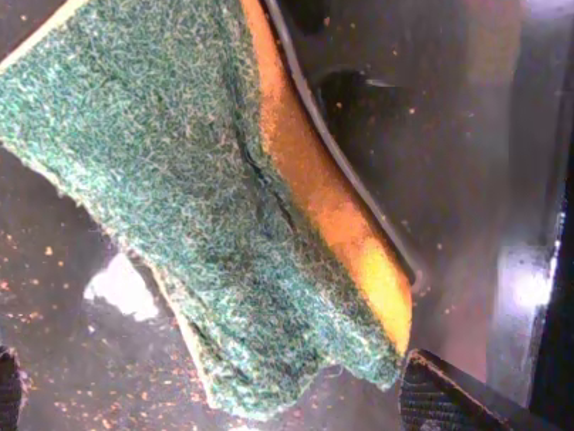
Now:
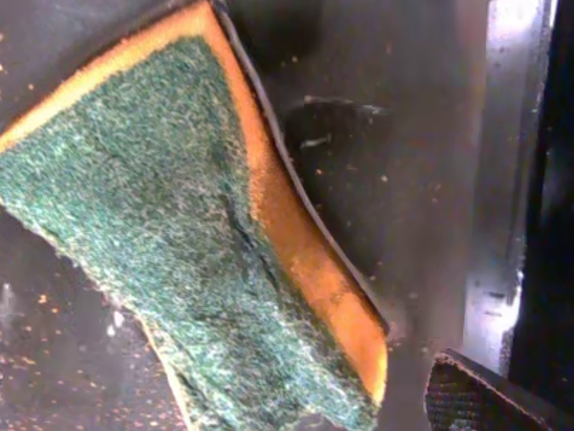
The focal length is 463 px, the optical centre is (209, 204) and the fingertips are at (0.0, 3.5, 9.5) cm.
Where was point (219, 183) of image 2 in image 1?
[229, 110]
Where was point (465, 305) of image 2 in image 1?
[497, 256]
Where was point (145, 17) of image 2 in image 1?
out of view
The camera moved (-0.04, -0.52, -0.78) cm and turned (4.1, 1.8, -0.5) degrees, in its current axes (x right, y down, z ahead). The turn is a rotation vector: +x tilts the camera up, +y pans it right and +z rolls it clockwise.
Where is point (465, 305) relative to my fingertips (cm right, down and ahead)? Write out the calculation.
In image 1: (497, 256)
Lens distortion: small, but the point shifts too little to triangulate reliably
Estimated depth ≈ 11.8 cm
Right of the camera = (x − centre x) × depth ÷ focal length = (465 − 209) × 11.8 ÷ 463 = 6.5 cm
Down from the camera = (y − centre y) × depth ÷ focal length = (305 − 204) × 11.8 ÷ 463 = 2.6 cm
Offset = (right, down, depth) − fingertips = (6.5, 2.6, 11.8) − (0.0, 3.5, 9.5) = (6.5, -0.9, 2.3) cm
Between the fingers? no
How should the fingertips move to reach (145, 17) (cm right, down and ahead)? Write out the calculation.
In image 1: out of view, so can't triangulate
Estimated depth ≈ 9.6 cm
Right of the camera = (x − centre x) × depth ÷ focal length = (145 − 209) × 9.6 ÷ 463 = -1.3 cm
Down from the camera = (y − centre y) × depth ÷ focal length = (17 − 204) × 9.6 ÷ 463 = -3.9 cm
Offset = (right, down, depth) − fingertips = (-1.3, -3.9, 9.6) − (0.0, 3.5, 9.5) = (-1.3, -7.4, 0.1) cm
Between the fingers? no
